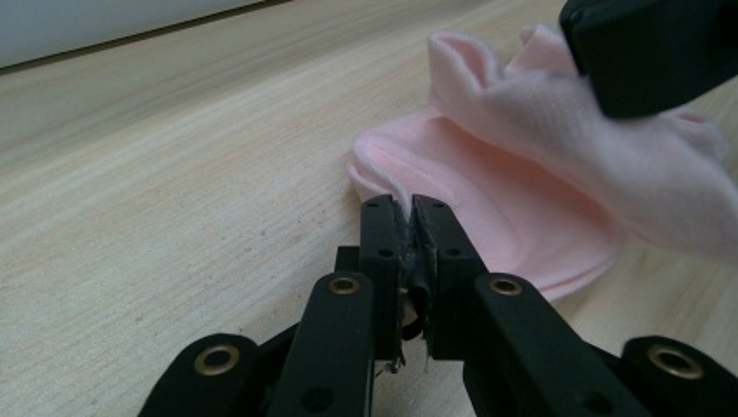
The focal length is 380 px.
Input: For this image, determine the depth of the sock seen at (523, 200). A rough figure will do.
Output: 12cm
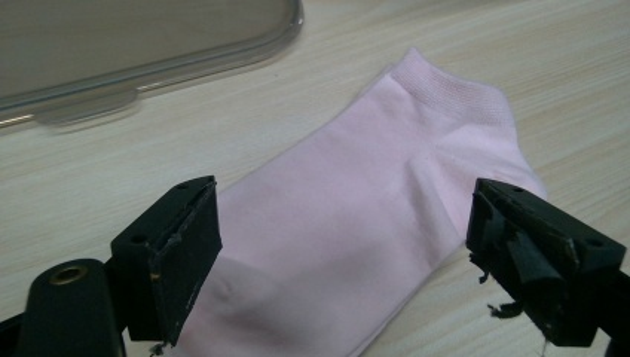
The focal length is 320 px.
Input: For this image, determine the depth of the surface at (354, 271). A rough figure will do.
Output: 14cm
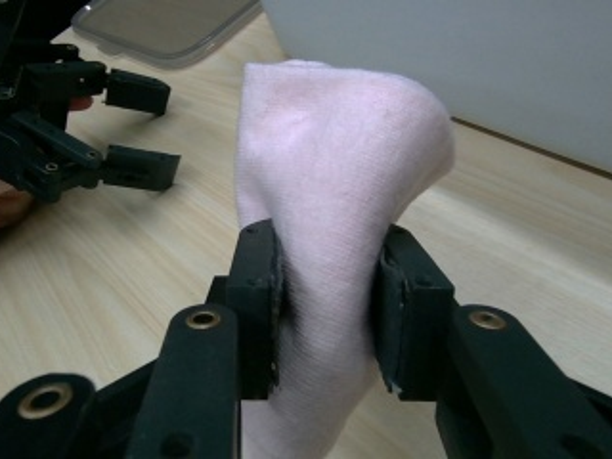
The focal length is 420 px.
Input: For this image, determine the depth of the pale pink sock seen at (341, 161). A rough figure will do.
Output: 9cm
